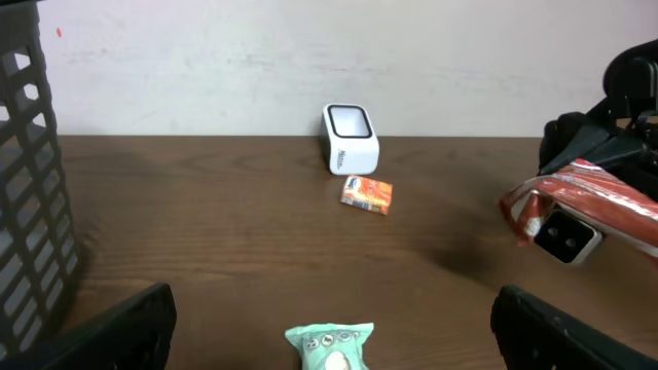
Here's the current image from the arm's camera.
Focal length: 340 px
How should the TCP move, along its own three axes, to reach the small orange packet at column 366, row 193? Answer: Right 54 mm, down 167 mm and forward 388 mm.
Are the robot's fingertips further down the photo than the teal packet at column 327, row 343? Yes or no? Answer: No.
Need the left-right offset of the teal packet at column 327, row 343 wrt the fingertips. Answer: Left 3 mm.
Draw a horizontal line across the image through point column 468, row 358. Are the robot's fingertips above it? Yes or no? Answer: Yes.
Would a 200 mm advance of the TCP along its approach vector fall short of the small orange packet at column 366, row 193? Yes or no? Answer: Yes.
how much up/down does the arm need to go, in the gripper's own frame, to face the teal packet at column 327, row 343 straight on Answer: Down 191 mm.
